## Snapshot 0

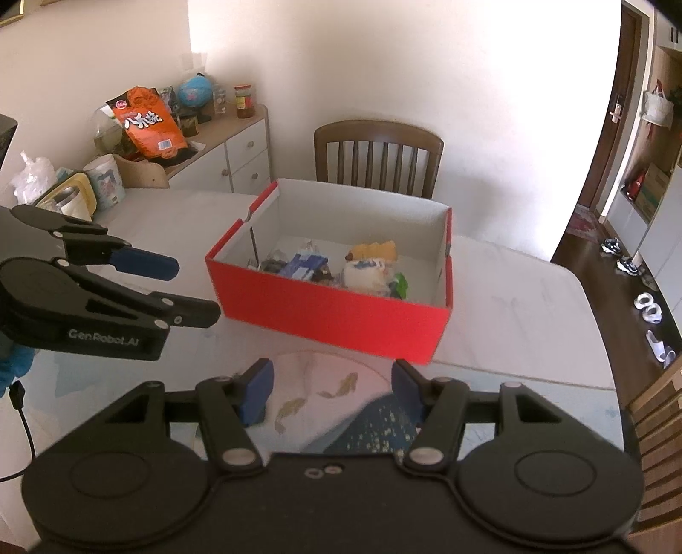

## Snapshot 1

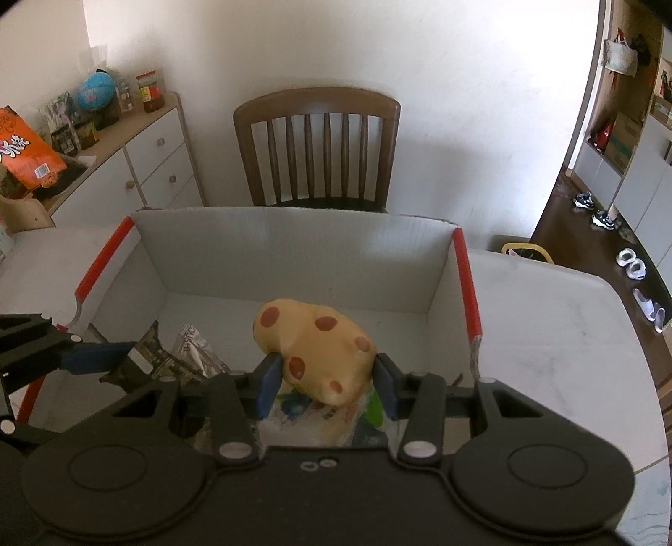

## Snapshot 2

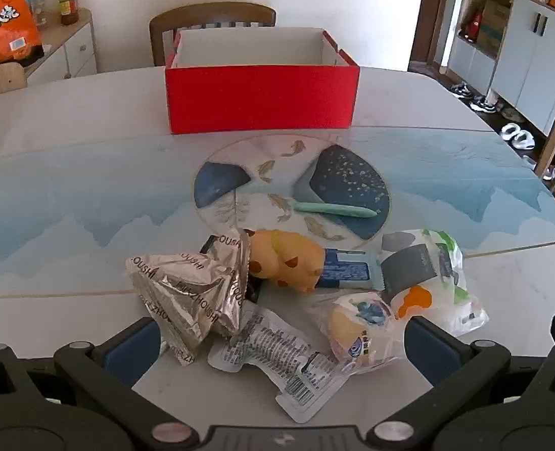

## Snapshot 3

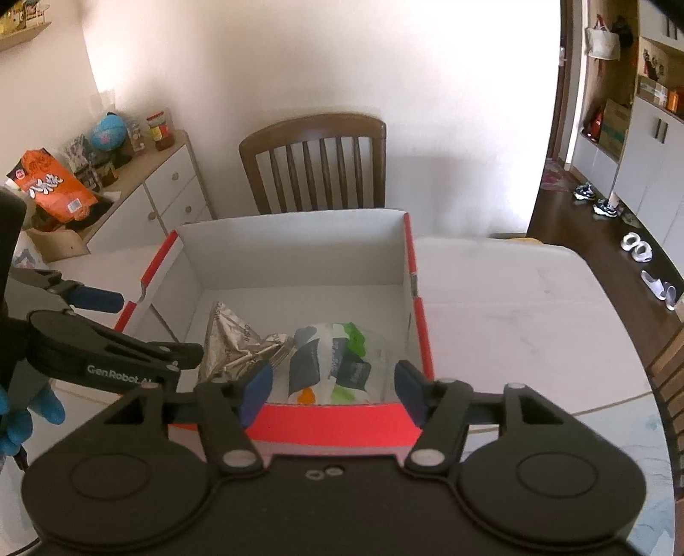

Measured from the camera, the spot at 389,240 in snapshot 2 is 37.3 cm away.
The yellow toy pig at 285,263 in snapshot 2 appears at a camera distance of 30.7 cm.
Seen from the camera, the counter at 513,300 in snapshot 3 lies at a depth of 35.6 cm.
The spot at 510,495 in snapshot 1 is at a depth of 3.9 cm.
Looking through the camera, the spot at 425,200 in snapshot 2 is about 46.1 cm away.
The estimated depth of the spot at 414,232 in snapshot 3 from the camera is 120.2 cm.
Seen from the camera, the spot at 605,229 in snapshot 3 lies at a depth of 158.6 cm.
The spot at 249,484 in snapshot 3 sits 4.8 cm from the camera.
